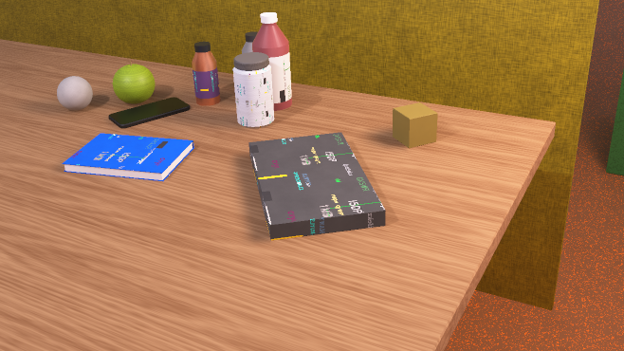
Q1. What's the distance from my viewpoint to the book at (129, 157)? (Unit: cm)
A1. 109.7

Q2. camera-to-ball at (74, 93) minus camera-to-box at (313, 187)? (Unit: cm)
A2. 31.7

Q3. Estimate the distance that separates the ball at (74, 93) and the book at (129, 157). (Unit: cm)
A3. 27.3

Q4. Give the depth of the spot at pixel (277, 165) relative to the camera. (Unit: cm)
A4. 102.9

